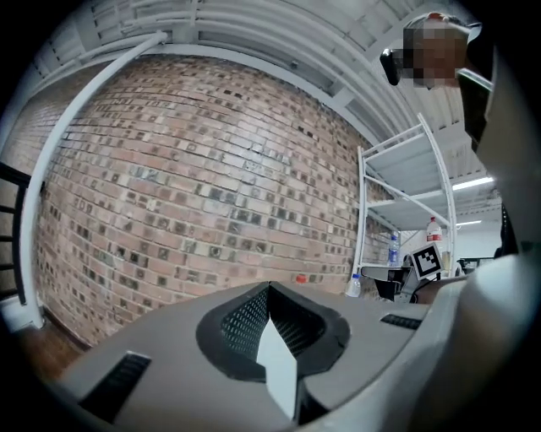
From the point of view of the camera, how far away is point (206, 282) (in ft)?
1.547

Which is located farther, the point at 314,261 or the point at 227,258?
the point at 314,261

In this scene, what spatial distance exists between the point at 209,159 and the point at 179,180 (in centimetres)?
16.7

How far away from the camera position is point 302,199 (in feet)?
2.270

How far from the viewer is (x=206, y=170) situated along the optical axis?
530 millimetres

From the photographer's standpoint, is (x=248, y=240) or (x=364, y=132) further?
(x=364, y=132)

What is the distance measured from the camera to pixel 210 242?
0.501m

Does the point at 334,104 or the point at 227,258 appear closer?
the point at 227,258

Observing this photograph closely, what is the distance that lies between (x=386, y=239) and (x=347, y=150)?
99.2 cm

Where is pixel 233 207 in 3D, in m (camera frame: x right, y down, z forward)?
(-0.163, -0.028, 0.556)

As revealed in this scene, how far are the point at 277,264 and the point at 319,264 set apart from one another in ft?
0.876

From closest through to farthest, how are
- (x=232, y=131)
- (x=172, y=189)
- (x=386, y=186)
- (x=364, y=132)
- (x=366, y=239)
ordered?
(x=172, y=189)
(x=232, y=131)
(x=386, y=186)
(x=366, y=239)
(x=364, y=132)

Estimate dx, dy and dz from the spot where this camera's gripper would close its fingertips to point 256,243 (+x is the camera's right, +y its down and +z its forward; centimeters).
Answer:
(-7.1, 8.1, 46.3)

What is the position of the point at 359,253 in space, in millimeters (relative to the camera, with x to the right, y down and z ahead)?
(608, 270, 746)

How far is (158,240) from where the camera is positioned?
1.383 feet

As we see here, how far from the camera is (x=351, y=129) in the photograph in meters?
1.036

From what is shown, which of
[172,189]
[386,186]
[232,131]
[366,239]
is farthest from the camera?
[366,239]

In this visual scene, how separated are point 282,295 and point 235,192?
21.09 inches

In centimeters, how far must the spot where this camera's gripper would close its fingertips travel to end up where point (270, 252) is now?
49.8

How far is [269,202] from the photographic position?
620mm

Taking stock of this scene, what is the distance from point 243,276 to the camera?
53.1 centimetres

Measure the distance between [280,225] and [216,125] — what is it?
0.627 meters

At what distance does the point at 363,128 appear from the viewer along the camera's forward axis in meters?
1.170

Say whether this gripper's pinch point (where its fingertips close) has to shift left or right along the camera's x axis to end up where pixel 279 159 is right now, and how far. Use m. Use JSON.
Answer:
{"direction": "right", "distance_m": 0.042}

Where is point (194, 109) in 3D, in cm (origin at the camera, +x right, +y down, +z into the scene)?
(-42.0, -58.7, 52.8)

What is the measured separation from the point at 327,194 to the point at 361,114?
170.0 centimetres

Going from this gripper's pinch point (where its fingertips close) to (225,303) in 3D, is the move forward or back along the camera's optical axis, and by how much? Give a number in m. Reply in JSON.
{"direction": "back", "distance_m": 0.044}
